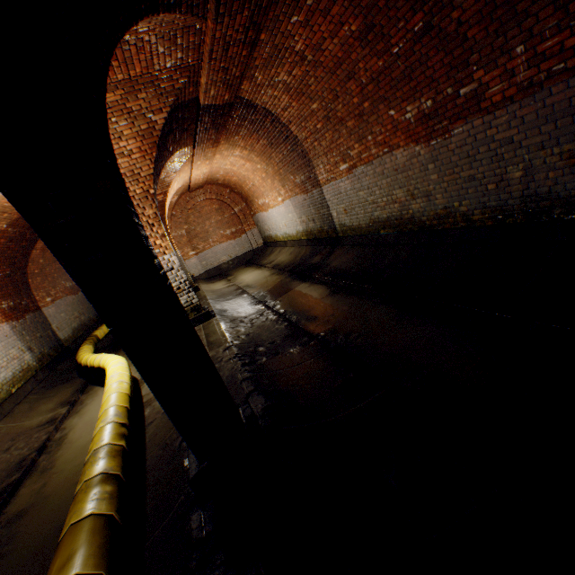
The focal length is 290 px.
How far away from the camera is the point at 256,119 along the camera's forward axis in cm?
771

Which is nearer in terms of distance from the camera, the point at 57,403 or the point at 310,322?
the point at 310,322

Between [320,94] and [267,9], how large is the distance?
81.6 inches

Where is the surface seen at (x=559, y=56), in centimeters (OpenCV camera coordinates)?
(287, -245, 304)

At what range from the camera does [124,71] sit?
4145 mm

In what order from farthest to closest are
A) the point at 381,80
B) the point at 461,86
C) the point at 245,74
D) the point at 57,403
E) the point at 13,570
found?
1. the point at 57,403
2. the point at 245,74
3. the point at 381,80
4. the point at 461,86
5. the point at 13,570

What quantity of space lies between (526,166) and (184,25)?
4.85 metres

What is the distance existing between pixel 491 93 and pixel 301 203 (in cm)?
686

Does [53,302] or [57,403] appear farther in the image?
[53,302]

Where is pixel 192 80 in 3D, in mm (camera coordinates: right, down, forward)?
(-1659, -3624, 5031)

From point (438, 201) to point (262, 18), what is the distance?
158 inches

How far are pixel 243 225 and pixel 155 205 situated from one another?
10.8m

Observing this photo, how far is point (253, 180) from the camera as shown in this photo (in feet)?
41.5

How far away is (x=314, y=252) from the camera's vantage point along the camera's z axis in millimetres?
10164

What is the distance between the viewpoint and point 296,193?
10.1m

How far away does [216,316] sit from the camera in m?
7.02

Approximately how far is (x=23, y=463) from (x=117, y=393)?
2.31 m

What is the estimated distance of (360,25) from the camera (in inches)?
167

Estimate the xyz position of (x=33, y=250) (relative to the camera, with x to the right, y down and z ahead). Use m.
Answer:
(-8.96, -1.32, 10.15)

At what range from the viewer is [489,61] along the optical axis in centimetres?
356

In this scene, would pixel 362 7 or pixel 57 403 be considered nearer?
pixel 362 7

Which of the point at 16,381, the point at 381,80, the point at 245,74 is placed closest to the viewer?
the point at 381,80

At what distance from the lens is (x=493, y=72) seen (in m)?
3.59
